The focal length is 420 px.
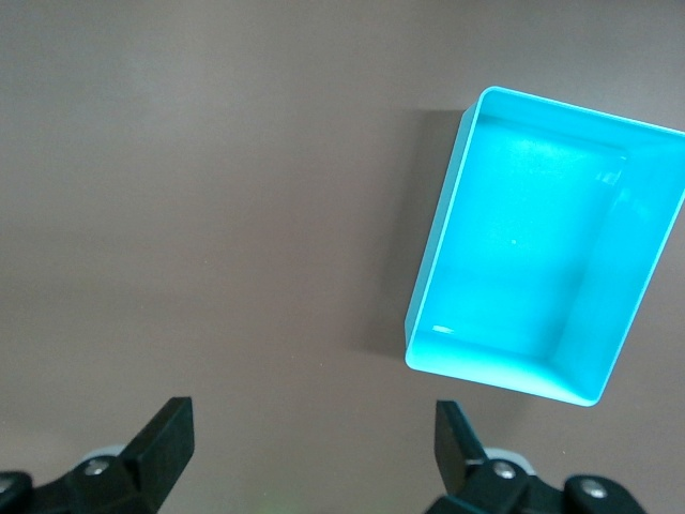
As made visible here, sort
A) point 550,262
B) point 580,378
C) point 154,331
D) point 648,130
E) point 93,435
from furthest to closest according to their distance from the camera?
point 93,435 → point 154,331 → point 550,262 → point 580,378 → point 648,130

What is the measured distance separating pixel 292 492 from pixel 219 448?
0.443ft

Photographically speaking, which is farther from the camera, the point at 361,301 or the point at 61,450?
the point at 61,450

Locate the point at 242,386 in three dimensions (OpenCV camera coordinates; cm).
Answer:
(-15.1, 18.8, 60.9)

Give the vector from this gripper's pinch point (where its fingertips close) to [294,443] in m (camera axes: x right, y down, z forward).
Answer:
(-0.066, 0.223, 0.466)

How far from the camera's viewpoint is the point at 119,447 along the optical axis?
0.64 m

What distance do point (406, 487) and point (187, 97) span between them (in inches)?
25.38

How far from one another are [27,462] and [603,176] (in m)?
0.94

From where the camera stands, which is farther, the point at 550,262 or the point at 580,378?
the point at 550,262

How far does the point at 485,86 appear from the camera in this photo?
51.0 cm

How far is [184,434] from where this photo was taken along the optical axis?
5.65 inches

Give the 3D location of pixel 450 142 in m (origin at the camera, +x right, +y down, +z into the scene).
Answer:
(0.133, -0.147, 0.525)

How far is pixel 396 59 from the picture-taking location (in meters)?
0.51

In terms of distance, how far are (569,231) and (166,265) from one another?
54.7cm

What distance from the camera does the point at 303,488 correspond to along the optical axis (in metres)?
0.65

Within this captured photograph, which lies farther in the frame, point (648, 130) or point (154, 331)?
point (154, 331)

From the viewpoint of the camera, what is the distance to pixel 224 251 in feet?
1.85

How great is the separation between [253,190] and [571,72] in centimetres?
42.3

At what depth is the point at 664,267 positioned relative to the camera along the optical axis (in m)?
0.55

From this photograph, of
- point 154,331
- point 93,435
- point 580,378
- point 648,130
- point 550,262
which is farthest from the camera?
point 93,435

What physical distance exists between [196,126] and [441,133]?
31.2 centimetres

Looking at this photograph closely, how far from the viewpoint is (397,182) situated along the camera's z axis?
1.766ft

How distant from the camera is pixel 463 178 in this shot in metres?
0.54

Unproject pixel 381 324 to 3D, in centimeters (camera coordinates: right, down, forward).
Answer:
(5.1, 9.3, 58.3)

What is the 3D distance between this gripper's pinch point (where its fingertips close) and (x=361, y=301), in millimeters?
413

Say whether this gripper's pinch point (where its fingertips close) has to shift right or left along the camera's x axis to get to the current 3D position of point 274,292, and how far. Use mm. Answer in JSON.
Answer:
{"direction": "left", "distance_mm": 87}

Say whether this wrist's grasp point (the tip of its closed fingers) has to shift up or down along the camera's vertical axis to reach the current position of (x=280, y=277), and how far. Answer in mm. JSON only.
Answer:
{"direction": "up", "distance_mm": 33}
